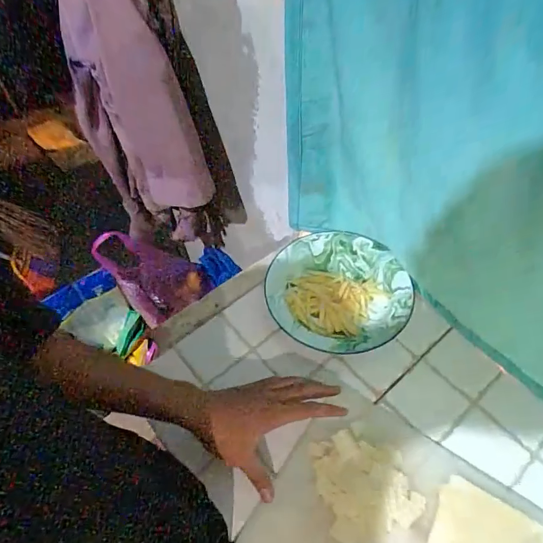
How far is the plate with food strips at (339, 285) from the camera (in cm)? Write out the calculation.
Edge pixels: (264, 293), (414, 293)
Physical span ≈ 23.0 cm
Apparent span = 414 - 264 = 150 px
Focal length ≈ 410 px
Depth = focal length * physical span / apparent span = 410 * 23.0 / 150 = 62.9 cm
